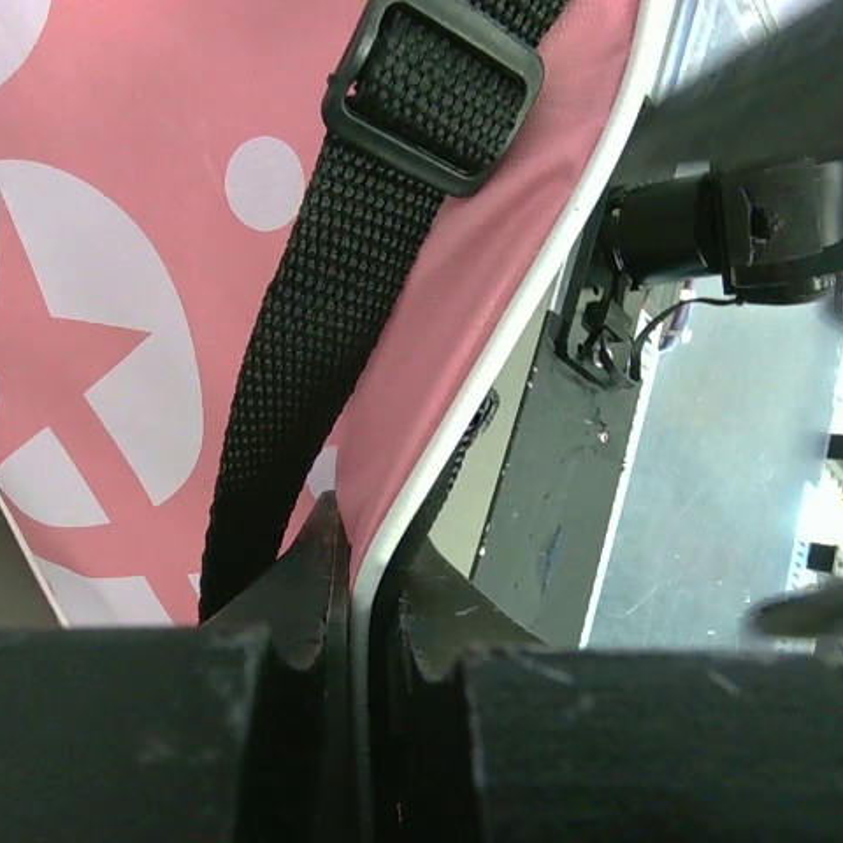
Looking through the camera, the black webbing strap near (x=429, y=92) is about 81 millimetres away.
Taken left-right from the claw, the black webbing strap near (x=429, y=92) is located 7 millimetres to the right.
